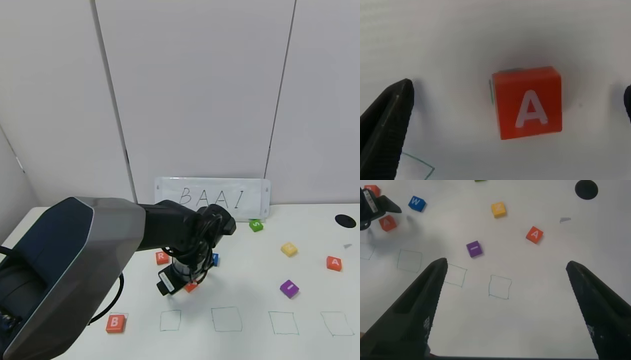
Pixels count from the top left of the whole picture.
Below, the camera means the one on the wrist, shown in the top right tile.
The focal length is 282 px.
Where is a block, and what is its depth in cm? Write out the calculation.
Pixel: (525, 101)
Endpoints: (496, 106), (561, 98)
Size in pixels = sqrt((561 - 496)^2 + (106 - 98)^2) = 65 px
Real size ≈ 2.9 cm
Distance = focal length * real size / size in pixels = 282 * 2.9 / 65 = 12.6 cm
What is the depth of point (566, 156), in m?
0.158
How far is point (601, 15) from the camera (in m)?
0.131
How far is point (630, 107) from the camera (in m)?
0.123
